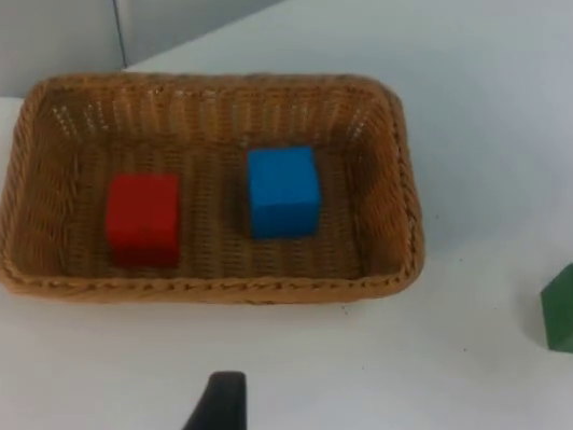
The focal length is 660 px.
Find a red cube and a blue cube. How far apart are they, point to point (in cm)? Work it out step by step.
Red cube: at (141, 220), depth ≈ 46.1 cm
Blue cube: at (282, 175), depth ≈ 48.4 cm
Offset in the image plane ≈ 10.5 cm
Depth offset = 48.4 - 46.1 = 2.3 cm
Distance = √(offset in the image plane² + depth offset²) = √(10.5² + 2.3²) = 10.7 cm
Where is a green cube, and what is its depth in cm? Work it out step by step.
Position in the image: (562, 297)
Edge pixels: (563, 271), (563, 350)
Size in pixels = 350 - 271 = 79 px
Physical size ≈ 5.7 cm
Distance = focal length · physical size / size in pixels = 660 · 5.7 / 79 = 47.6 cm
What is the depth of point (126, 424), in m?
0.453
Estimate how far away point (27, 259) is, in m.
0.461
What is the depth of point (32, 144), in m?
0.493
